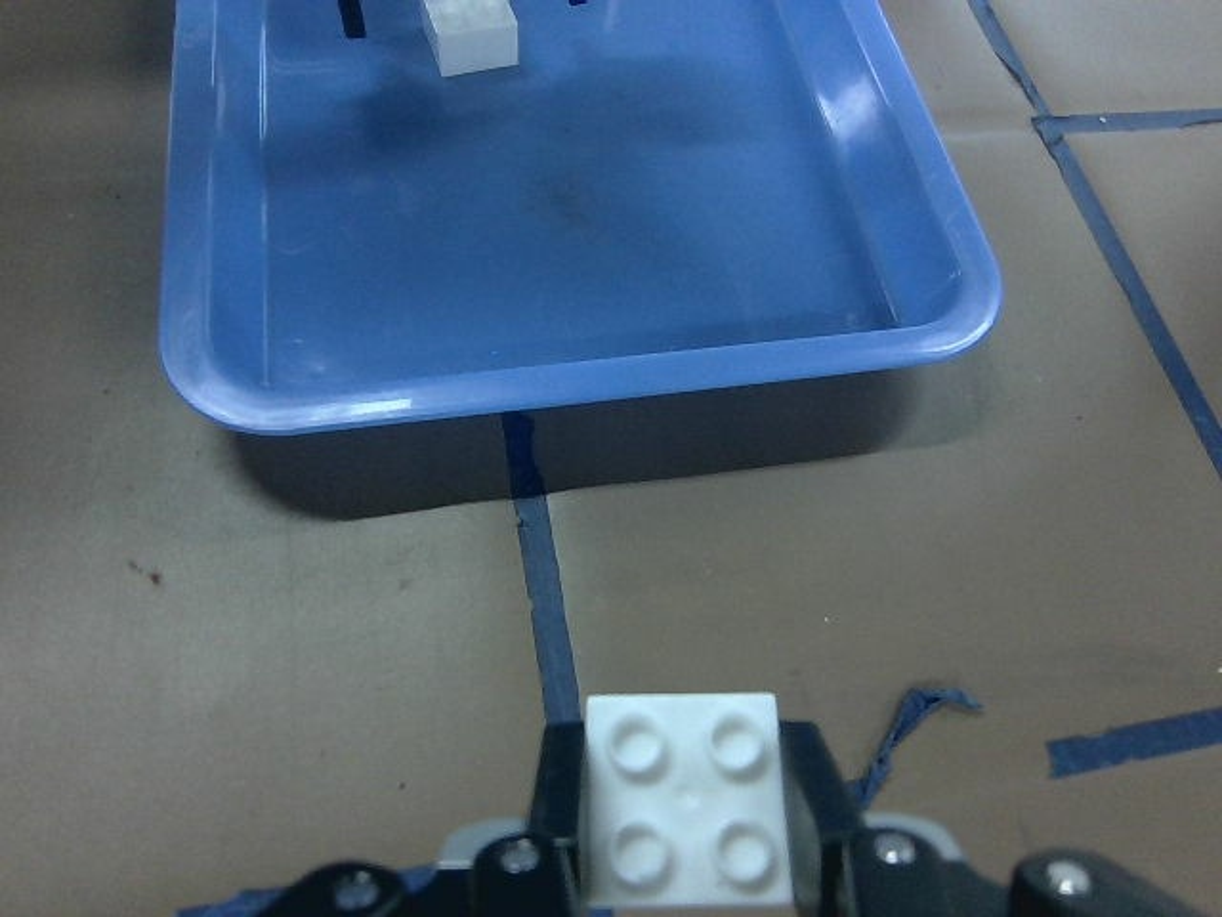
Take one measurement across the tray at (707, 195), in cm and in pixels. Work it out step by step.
True span ≈ 26.2 cm
Opposite edges: (167, 216), (974, 216)
Span in pixels = 974 - 167 = 807 px
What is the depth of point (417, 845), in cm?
23.1
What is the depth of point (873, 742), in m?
0.253
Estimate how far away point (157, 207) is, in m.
0.316
